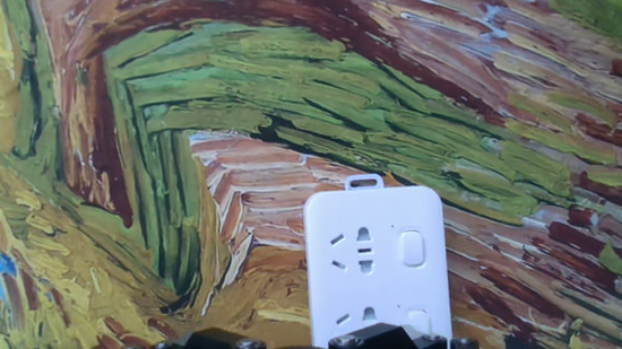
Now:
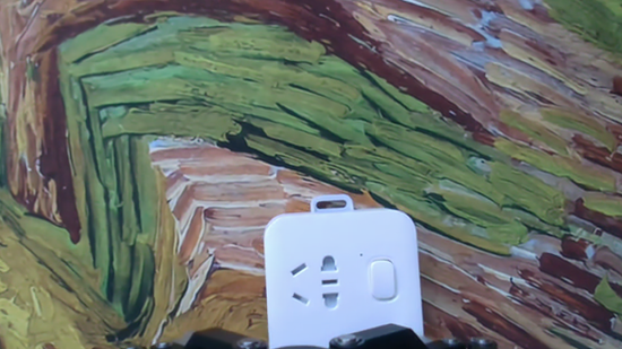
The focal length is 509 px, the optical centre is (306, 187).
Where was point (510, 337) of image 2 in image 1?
[525, 299]
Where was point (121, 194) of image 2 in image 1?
[167, 183]
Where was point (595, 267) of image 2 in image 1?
[600, 233]
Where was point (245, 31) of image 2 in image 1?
[272, 33]
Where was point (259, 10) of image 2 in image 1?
[284, 14]
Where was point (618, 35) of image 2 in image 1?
[614, 22]
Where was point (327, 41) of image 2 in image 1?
[346, 39]
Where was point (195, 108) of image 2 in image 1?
[229, 105]
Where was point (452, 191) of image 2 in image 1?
[468, 169]
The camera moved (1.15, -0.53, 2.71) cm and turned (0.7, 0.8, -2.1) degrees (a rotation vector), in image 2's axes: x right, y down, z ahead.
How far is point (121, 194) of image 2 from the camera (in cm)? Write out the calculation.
Same point in image 1: (167, 183)
Lens distortion: small
With the camera's turn undone = (167, 183) rotated by (-0.7, -0.8, 2.1) degrees = (159, 184)
Parallax in x = 159 − 121 = 38 px
Pixels from centre = 159 − 306 = -147 px
Depth = (focal length × move right − pixels from centre × move ahead) / parallax = (509 × 1.15 − (-147) × 2.71) / 38 = (585.35 − (-398.37)) / 38 = 983.72 / 38 = 25.9 cm
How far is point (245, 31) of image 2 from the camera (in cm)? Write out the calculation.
Same point in image 1: (272, 33)
Lens distortion: small
With the camera's turn undone = (272, 33) rotated by (-0.7, -0.8, 2.1) degrees = (271, 38)
Parallax in x = 271 − 245 = 26 px
Pixels from centre = 271 − 306 = -35 px
Depth = (focal length × move right − pixels from centre × move ahead) / parallax = (509 × 1.15 − (-35) × 2.71) / 26 = (585.35 − (-94.85)) / 26 = 680.2 / 26 = 26.2 cm
